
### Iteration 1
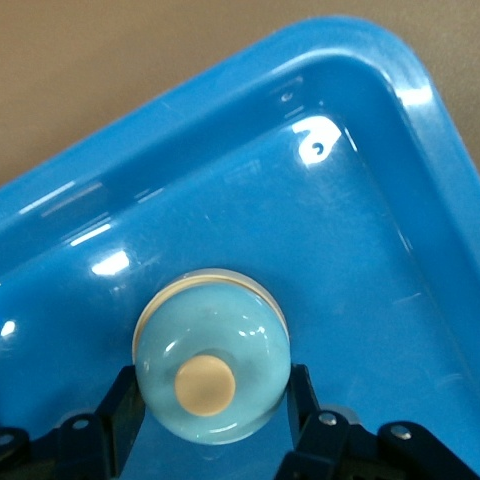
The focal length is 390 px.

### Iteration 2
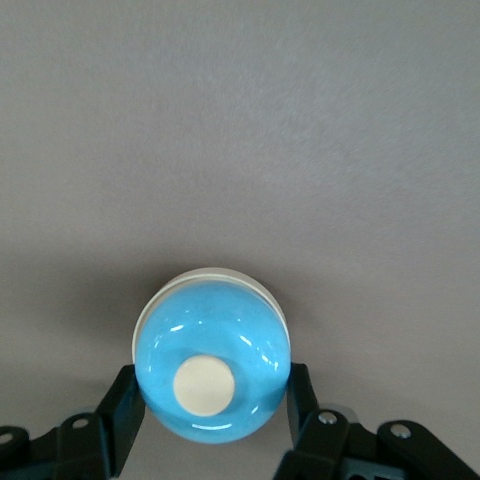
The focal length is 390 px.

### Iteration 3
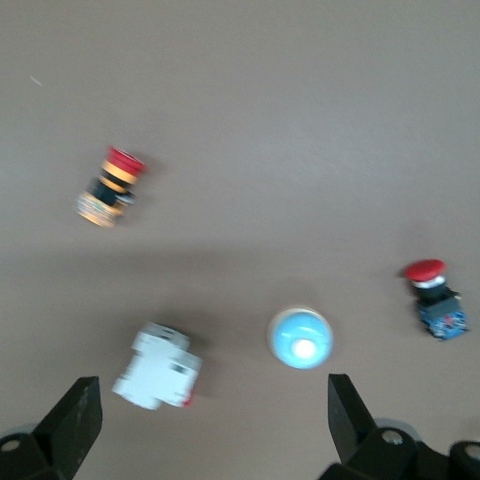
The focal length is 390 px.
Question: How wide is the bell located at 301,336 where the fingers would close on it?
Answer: Looks like 0.066 m.


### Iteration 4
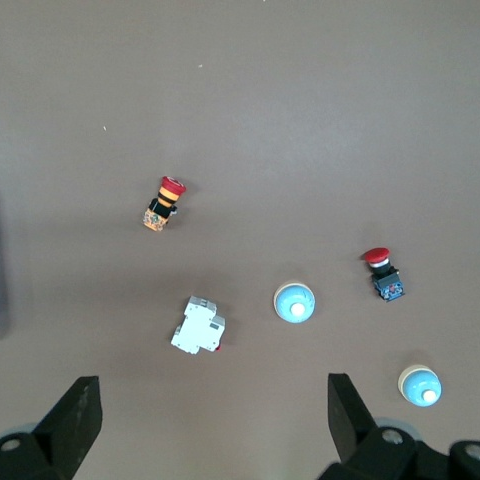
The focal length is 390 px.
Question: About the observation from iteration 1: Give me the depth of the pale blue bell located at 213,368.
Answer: The pale blue bell located at 213,368 sits about 0.123 m away.

